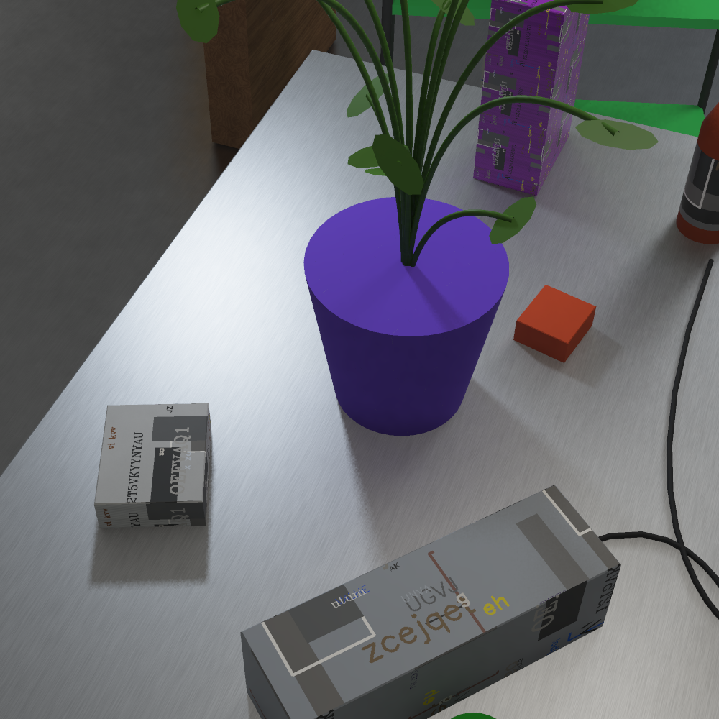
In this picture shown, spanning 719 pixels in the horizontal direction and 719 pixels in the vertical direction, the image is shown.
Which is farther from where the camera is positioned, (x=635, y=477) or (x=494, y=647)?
(x=635, y=477)

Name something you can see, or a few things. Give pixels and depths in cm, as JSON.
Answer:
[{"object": "box", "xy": [154, 466], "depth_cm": 83.5}]

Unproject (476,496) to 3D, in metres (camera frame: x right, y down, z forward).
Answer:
(0.081, 0.095, 0.856)

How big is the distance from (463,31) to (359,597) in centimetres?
196.8

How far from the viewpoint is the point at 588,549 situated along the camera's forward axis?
741 millimetres

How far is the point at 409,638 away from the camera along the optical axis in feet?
2.289

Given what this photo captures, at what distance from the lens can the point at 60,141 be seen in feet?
7.320

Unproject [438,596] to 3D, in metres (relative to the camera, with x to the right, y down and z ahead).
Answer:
(0.046, 0.138, 0.717)

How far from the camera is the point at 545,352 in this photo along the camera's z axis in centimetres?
94.8

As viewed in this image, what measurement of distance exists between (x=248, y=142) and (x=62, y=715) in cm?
57.1

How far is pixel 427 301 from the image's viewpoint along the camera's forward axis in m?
0.808

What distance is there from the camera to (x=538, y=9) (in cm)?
67.5

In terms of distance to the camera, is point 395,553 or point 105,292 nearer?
point 395,553

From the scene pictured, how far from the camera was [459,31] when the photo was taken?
2497mm

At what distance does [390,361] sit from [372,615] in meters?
0.180

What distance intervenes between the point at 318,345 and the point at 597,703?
0.349m

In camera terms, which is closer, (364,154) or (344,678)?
(344,678)

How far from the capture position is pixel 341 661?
68.7 centimetres
